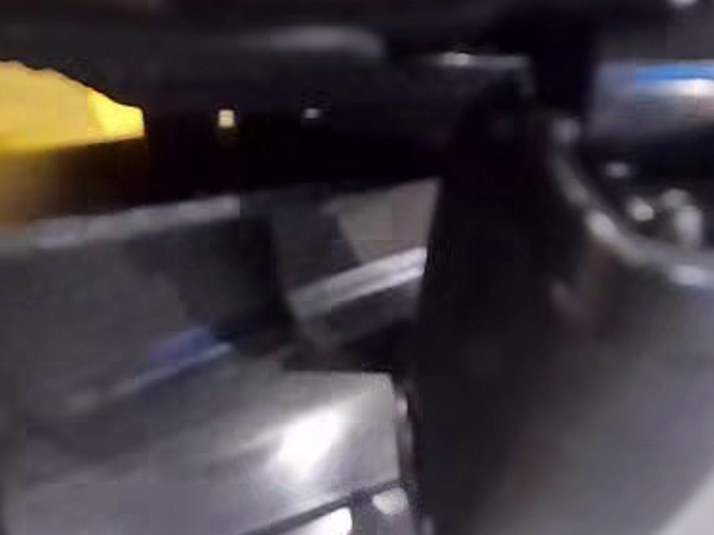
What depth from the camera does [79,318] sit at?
0.091 metres

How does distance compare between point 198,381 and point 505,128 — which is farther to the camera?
point 198,381

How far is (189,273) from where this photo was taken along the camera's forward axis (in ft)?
0.314

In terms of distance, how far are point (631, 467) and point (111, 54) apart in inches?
2.85

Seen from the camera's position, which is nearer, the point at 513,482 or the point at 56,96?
the point at 513,482

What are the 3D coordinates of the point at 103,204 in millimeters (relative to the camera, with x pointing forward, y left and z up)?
(91, 42, 10)

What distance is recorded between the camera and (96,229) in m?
0.087

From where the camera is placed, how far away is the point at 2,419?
90mm

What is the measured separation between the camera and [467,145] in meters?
0.066

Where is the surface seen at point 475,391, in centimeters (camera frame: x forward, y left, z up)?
(7.3, -1.4, -1.5)

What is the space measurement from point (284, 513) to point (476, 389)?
0.065 meters

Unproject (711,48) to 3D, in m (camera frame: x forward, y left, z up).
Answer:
(0.056, -0.032, 0.020)

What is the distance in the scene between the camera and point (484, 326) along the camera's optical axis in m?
0.068

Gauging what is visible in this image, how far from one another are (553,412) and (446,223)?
2.4cm

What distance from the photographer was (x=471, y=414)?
7.5 centimetres

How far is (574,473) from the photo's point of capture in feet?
0.231

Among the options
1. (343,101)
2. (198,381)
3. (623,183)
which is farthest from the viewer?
(198,381)

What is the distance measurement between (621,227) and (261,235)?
0.062 metres

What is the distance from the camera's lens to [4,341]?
8.7 centimetres

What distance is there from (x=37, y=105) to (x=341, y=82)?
9.7 centimetres

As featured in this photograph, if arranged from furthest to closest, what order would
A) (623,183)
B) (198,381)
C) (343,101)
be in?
(198,381), (343,101), (623,183)

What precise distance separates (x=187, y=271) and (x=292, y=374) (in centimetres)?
3.0
